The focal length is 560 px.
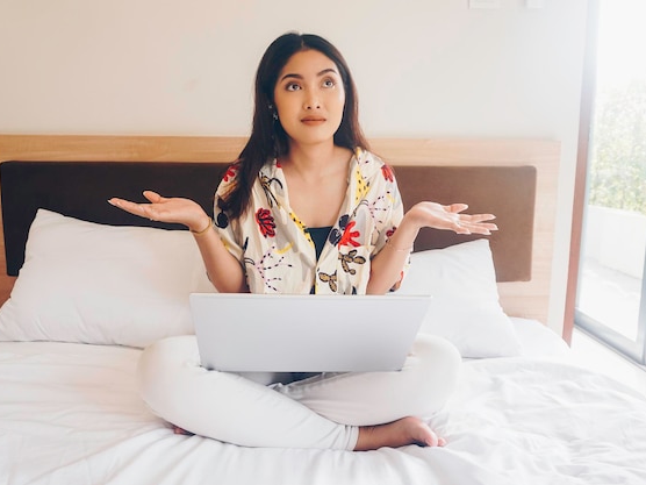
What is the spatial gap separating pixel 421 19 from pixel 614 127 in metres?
1.54

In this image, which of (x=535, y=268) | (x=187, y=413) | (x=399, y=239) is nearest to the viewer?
(x=187, y=413)

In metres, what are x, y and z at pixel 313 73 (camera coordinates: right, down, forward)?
(-0.02, -0.40, 1.32)

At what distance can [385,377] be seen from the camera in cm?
115

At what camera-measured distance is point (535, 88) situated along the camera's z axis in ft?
6.81

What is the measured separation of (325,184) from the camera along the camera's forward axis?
1438 millimetres

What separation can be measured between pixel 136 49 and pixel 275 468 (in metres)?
1.57

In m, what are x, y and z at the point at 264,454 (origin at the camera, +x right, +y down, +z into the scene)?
(-0.11, 0.38, 1.00)

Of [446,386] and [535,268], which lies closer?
[446,386]

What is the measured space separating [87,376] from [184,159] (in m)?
0.89

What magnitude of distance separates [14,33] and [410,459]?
1.91 meters

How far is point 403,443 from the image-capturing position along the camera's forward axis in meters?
1.09

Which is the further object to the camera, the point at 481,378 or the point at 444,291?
the point at 444,291

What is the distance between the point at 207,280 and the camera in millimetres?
1681

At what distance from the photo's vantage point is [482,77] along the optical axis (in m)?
2.05

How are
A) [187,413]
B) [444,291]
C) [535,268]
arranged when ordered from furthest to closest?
[535,268] > [444,291] > [187,413]

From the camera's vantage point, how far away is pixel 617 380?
51.7 inches

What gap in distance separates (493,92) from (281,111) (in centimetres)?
105

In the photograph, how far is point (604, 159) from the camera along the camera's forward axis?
10.1ft

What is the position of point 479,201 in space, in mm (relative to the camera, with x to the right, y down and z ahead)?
(551, -144, 1986)

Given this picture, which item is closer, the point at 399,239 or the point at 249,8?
the point at 399,239

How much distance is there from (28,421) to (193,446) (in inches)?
13.6

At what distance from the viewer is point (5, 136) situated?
194cm
